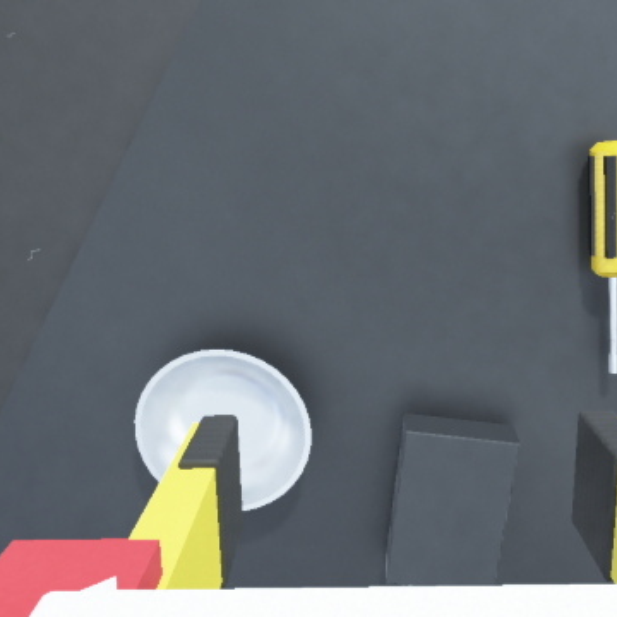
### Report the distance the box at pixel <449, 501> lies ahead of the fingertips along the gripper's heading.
205 millimeters

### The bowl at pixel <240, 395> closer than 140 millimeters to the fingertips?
No

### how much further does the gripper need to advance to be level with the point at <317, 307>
227 millimeters

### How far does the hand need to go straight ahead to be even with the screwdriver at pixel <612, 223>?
197 millimeters

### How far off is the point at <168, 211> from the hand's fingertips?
250 millimeters

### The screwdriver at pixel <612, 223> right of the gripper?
Yes

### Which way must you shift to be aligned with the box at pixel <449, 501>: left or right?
Right

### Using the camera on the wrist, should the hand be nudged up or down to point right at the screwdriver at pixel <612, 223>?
Up

